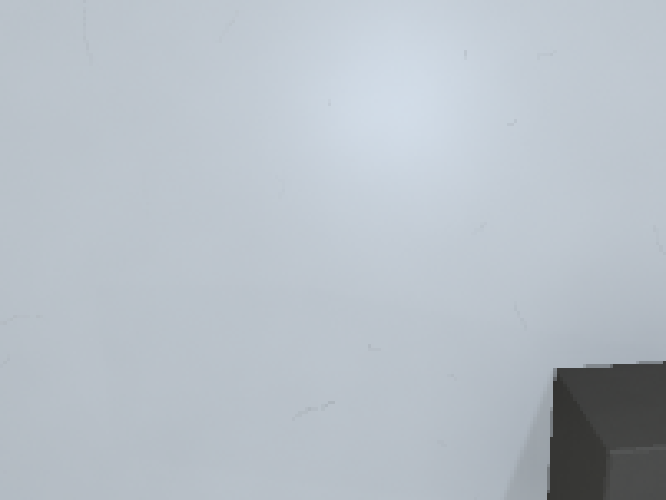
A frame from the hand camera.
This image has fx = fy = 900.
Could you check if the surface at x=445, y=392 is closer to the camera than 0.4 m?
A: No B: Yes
B
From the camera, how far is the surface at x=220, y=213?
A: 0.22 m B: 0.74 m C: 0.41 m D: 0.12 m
A
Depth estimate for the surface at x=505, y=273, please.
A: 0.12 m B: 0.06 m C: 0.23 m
C
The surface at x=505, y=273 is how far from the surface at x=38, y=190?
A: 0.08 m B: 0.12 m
B
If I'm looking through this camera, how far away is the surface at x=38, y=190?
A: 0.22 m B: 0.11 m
A
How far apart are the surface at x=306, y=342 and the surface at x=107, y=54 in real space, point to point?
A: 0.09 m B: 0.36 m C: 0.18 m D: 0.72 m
A
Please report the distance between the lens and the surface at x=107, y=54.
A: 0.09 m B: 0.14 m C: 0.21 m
C
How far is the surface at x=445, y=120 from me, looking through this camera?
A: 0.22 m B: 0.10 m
A
